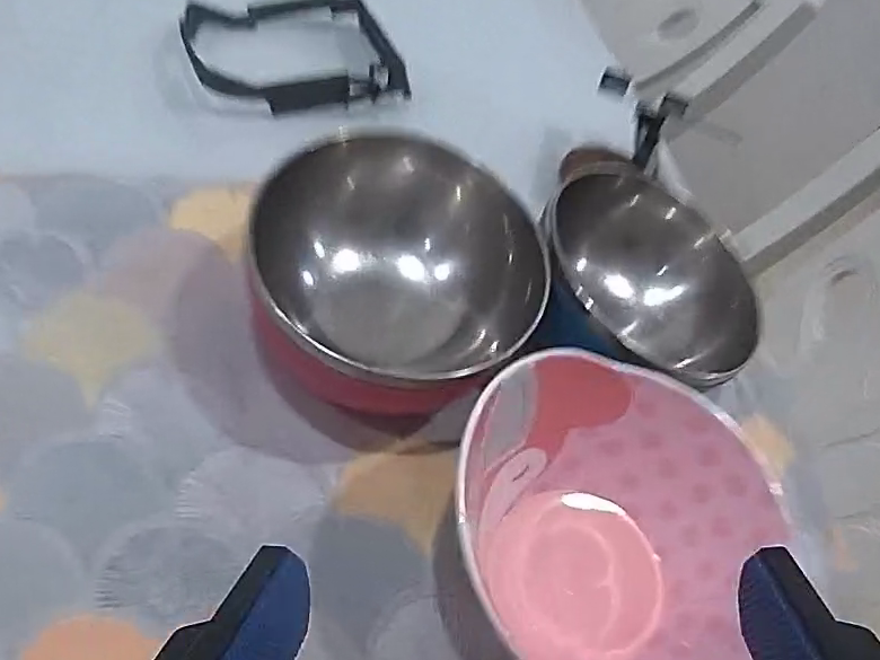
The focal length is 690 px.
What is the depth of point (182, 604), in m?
0.212
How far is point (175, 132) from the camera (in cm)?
32.7
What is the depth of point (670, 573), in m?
0.290
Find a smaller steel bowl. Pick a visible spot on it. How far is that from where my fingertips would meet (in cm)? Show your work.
Where the fingertips would meet: pixel (519, 553), depth: about 13.1 cm
Smaller steel bowl: pixel (638, 258), depth: about 34.3 cm
Ahead = object depth - fingertip depth = 34.3 - 13.1 = 21.2 cm
Right of the fingertips: about 5.9 cm
Down from the fingertips: about -9.2 cm
Distance = sqrt(ahead^2 + right^2 + down^2) = sqrt(21.2^2 + 5.9^2 + (-9.2)^2) = 23.9 cm
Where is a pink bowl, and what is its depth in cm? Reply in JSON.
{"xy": [613, 498], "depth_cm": 30.1}
